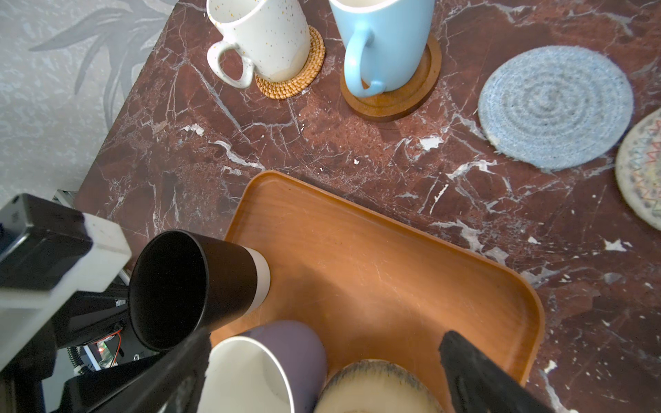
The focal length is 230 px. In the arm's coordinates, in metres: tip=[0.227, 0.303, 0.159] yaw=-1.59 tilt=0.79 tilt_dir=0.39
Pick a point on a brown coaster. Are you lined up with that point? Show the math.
Brown coaster: at (400, 103)
Spot straight below the gripper: (375, 298)
Offset right in the picture ≈ 0.040 m
Offset up in the picture ≈ 0.186 m
Picture right, in the arm's axes = (cos(yaw), sin(yaw)) = (cos(-1.59), sin(-1.59)) = (-0.019, -1.000)
Picture up, in the arm's axes = (-sin(yaw), cos(yaw)) = (1.000, -0.019)
Move = offset right * picture right + offset up * picture up = 0.040 * (-0.019, -1.000) + 0.186 * (1.000, -0.019) = (0.185, -0.044) m
New position = tip + move = (0.227, 0.303) + (0.185, -0.044) = (0.412, 0.259) m
Distance to move = sqrt(0.185^2 + (-0.044)^2) = 0.190 m
Lined up (within 0.02 m)? 0.190 >= 0.02, so no
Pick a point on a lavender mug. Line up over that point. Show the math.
Lavender mug: at (286, 343)
Spot straight below the gripper: (375, 298)
Offset right in the picture ≈ -0.061 m
Offset up in the picture ≈ -0.027 m
Picture right, in the arm's axes = (cos(yaw), sin(yaw)) = (cos(-1.59), sin(-1.59)) = (-0.019, -1.000)
Picture up, in the arm's axes = (-sin(yaw), cos(yaw)) = (1.000, -0.019)
Move = offset right * picture right + offset up * picture up = -0.061 * (-0.019, -1.000) + (-0.027) * (1.000, -0.019) = (-0.026, 0.062) m
New position = tip + move = (0.227, 0.303) + (-0.026, 0.062) = (0.201, 0.365) m
Distance to move = sqrt((-0.026)^2 + 0.062^2) = 0.067 m
Lined up before moving (within 0.02 m)? 0.067 >= 0.02, so no
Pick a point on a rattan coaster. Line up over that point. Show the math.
Rattan coaster: at (297, 85)
Spot straight below the gripper: (375, 298)
Offset right in the picture ≈ -0.085 m
Offset up in the picture ≈ 0.247 m
Picture right, in the arm's axes = (cos(yaw), sin(yaw)) = (cos(-1.59), sin(-1.59)) = (-0.019, -1.000)
Picture up, in the arm's axes = (-sin(yaw), cos(yaw)) = (1.000, -0.019)
Move = offset right * picture right + offset up * picture up = -0.085 * (-0.019, -1.000) + 0.247 * (1.000, -0.019) = (0.249, 0.080) m
New position = tip + move = (0.227, 0.303) + (0.249, 0.080) = (0.476, 0.383) m
Distance to move = sqrt(0.249^2 + 0.080^2) = 0.262 m
Lined up before moving (within 0.02 m)? 0.262 >= 0.02, so no
